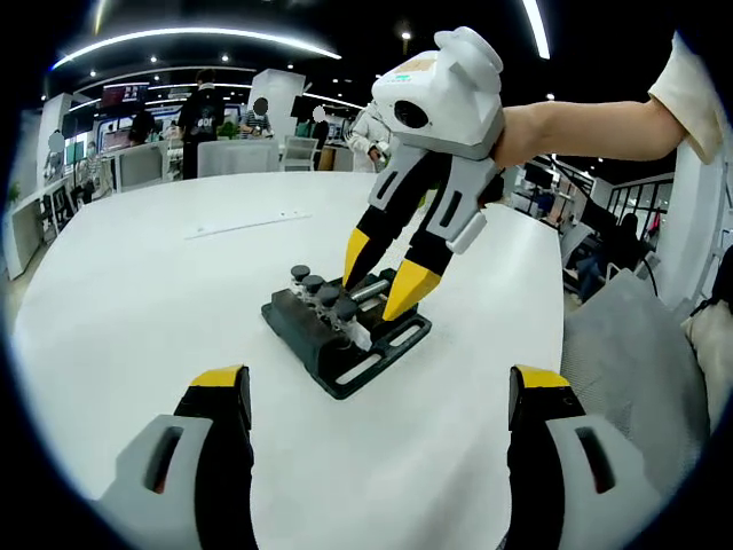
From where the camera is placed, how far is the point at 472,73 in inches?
3.69

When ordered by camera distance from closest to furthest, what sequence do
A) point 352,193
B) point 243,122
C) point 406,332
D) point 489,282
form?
point 406,332 → point 489,282 → point 352,193 → point 243,122

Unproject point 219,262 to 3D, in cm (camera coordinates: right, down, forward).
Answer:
(-23.8, -0.4, 31.5)

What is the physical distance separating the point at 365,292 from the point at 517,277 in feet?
1.319

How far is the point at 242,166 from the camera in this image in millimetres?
992

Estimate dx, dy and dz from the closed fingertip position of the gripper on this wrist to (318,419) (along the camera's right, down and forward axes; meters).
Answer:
(-0.048, 0.064, 0.044)

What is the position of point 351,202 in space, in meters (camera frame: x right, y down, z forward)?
(-0.076, -0.197, 0.735)

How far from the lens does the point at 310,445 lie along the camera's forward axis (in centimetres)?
13.8

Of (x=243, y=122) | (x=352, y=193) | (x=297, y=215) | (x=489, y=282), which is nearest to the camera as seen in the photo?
(x=489, y=282)

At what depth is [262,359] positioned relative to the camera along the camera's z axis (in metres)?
0.198

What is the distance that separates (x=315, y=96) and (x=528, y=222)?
5560 mm

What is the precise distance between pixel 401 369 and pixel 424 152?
7.74 inches

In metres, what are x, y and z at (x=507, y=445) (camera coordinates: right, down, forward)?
(0.121, 0.164, 0.150)

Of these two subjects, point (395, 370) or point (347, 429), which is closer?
point (347, 429)

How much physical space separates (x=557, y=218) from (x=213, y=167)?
18.127 ft

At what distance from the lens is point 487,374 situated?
0.231 m

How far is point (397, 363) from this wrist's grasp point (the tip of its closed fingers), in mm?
123

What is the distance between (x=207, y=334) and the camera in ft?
0.660

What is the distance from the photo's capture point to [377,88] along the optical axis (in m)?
0.113

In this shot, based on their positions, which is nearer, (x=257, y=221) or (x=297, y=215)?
(x=257, y=221)

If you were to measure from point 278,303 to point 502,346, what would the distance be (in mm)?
274

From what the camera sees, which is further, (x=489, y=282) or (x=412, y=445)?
(x=489, y=282)

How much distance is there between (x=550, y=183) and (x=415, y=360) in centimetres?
493.7

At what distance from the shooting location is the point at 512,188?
447.4 centimetres

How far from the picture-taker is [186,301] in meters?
0.227

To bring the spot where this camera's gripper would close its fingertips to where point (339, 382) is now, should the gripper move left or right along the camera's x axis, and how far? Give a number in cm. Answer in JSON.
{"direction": "left", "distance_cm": 3.5}

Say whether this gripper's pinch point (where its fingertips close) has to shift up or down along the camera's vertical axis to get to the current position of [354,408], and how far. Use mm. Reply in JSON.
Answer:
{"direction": "down", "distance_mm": 61}
